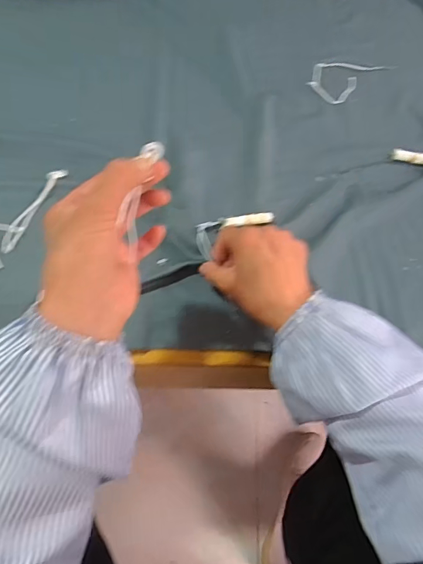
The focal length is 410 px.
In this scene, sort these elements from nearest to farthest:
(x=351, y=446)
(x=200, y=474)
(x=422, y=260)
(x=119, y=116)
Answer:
(x=351, y=446), (x=422, y=260), (x=119, y=116), (x=200, y=474)

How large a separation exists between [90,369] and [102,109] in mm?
461

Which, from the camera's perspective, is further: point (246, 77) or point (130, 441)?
point (246, 77)

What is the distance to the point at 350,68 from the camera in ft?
2.26

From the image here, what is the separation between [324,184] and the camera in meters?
0.55

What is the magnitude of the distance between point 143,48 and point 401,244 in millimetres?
499

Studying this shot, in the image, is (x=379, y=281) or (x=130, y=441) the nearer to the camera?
(x=130, y=441)

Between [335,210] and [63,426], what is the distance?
416 millimetres

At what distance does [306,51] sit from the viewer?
2.312 feet

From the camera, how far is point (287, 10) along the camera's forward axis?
75.8 centimetres

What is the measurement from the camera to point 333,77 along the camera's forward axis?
0.67m

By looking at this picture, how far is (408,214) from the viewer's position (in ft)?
1.76

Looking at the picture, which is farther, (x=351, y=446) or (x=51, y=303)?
(x=351, y=446)

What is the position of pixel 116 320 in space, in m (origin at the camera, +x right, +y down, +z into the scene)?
(-0.062, 0.025, 0.268)

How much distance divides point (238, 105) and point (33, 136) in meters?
0.29

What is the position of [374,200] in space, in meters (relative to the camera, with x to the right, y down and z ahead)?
(0.215, -0.107, 0.542)

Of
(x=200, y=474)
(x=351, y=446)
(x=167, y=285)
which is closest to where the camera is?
(x=351, y=446)

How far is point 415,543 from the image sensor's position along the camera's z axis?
281mm

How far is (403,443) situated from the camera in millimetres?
296

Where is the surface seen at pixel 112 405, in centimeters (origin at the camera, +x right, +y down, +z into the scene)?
(-6.2, 7.7, 25.6)

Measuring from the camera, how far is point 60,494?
0.795ft

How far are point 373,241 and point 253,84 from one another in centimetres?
31.1

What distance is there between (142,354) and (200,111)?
36.8 centimetres
